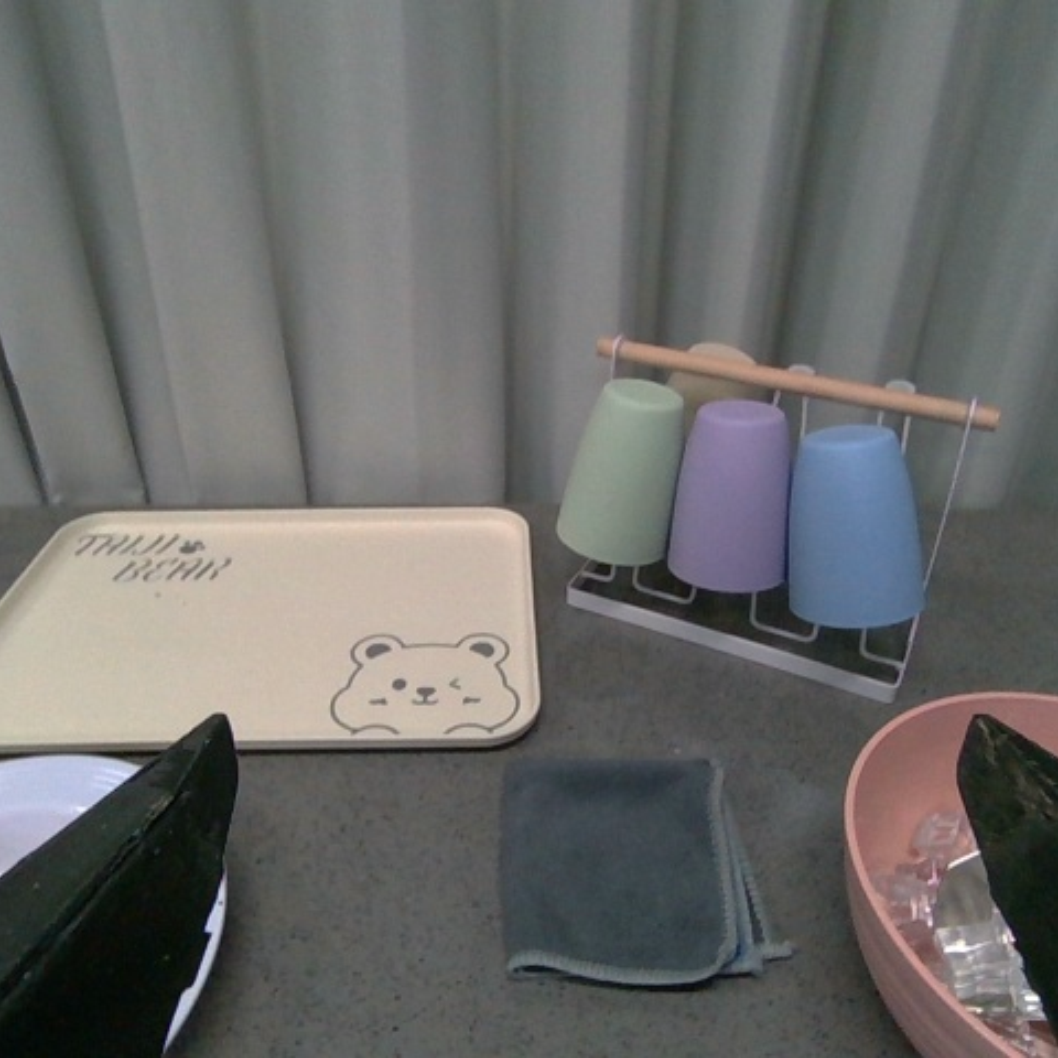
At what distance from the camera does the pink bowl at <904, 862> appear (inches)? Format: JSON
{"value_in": 15.8}

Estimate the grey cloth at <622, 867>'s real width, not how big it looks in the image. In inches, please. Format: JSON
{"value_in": 4.8}

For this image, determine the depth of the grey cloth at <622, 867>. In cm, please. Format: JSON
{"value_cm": 43.2}

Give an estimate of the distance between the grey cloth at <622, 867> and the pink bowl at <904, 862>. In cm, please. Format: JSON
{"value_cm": 13.0}

